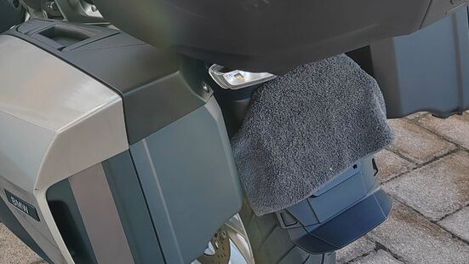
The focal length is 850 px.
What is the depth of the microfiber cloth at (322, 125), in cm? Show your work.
Edge pixels: (235, 165), (383, 96)
Actual size ≈ 25.6 cm
Size in the image = √((383 - 235)² + (165 - 96)²) = 163 px
Distance = focal length · actual size / size in the image = 850 · 25.6 / 163 = 133.5 cm
